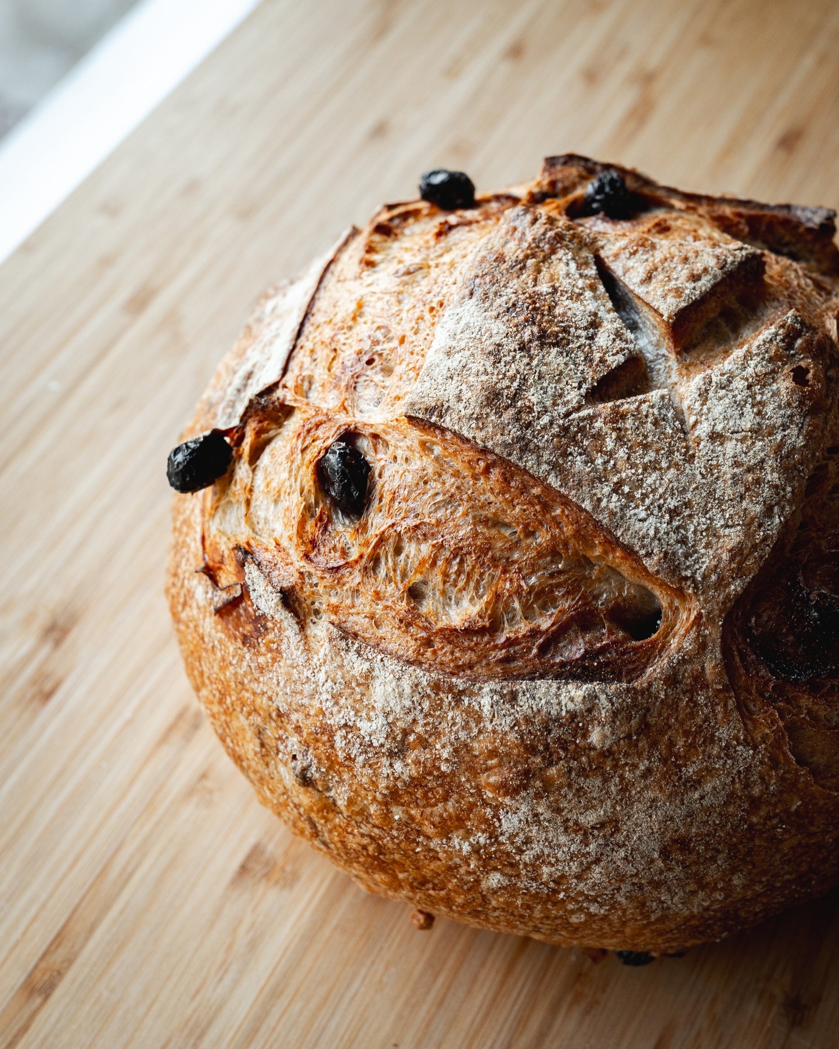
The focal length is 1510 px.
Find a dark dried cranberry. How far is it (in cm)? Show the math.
Position in the image: (345, 476)
Edge pixels: (335, 441), (355, 516)
Size in the image = √((355 − 335)² + (516 − 441)²) = 78 px
Physical size ≈ 1.7 cm
Depth = focal length × physical size ÷ size in the image = 1510 × 1.7 ÷ 78 = 32.9 cm
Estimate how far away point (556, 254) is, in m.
0.34
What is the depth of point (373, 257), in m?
0.37
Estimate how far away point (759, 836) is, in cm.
32.0
